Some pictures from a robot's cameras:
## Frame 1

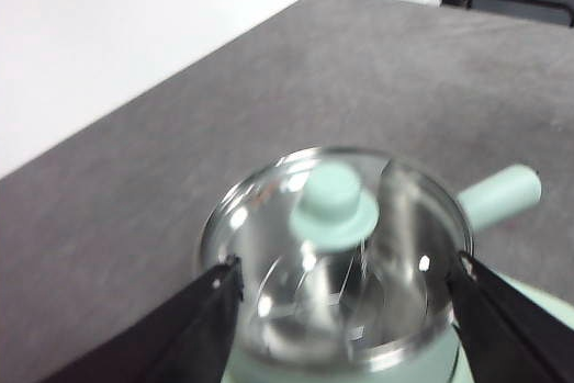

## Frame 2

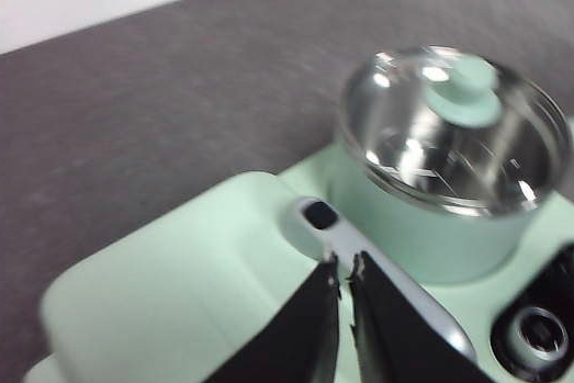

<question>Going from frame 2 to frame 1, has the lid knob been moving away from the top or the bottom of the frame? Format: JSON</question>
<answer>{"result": "the top"}</answer>
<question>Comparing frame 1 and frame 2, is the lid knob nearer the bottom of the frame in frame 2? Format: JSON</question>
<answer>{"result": "no"}</answer>
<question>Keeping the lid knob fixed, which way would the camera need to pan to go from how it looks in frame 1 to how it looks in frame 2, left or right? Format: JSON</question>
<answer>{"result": "left"}</answer>
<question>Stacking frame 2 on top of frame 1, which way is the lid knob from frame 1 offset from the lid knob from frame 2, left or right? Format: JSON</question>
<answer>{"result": "left"}</answer>
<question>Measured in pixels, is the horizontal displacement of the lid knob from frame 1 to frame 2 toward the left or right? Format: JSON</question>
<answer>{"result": "right"}</answer>
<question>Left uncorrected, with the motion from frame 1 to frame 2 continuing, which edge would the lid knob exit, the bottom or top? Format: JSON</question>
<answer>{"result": "top"}</answer>
